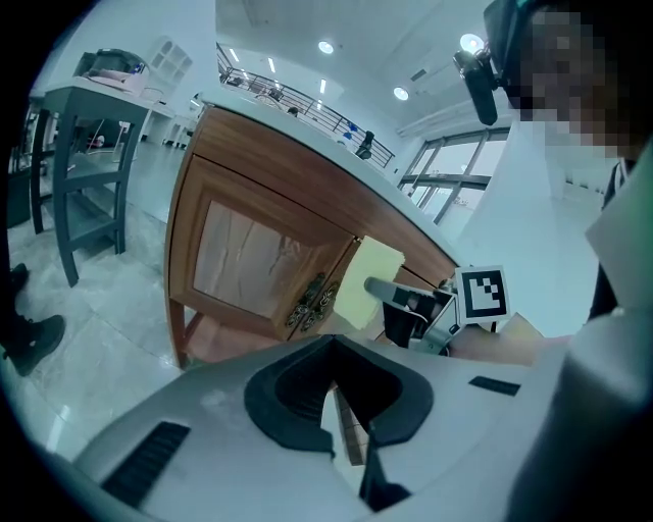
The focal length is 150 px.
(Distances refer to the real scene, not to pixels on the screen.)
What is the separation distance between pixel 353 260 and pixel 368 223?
0.212 ft

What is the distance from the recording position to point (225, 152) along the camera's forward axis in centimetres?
15.9

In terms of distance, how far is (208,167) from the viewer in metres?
0.163

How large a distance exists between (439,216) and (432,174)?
65.42 inches

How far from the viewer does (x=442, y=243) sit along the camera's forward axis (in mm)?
263

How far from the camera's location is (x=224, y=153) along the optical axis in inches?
6.29

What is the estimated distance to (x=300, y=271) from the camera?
256mm

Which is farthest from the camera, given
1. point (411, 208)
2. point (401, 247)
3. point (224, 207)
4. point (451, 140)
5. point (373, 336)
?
point (451, 140)

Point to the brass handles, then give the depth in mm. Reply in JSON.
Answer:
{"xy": [311, 302], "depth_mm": 279}

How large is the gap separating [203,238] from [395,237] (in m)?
0.318

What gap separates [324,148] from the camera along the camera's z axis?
0.176m

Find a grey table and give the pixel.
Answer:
(92, 154)

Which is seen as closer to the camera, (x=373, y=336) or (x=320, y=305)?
(x=320, y=305)

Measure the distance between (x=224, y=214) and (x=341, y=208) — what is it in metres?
0.174

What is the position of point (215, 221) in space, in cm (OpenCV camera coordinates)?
(-17.4, -6.1, 20.2)

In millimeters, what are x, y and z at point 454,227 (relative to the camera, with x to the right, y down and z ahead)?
(2503, -671, 2565)

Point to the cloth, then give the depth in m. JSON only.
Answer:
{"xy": [359, 269], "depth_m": 0.251}

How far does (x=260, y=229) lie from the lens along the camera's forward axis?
218 mm

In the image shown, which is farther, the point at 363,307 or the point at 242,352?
the point at 242,352

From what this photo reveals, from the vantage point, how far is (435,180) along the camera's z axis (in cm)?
343.4
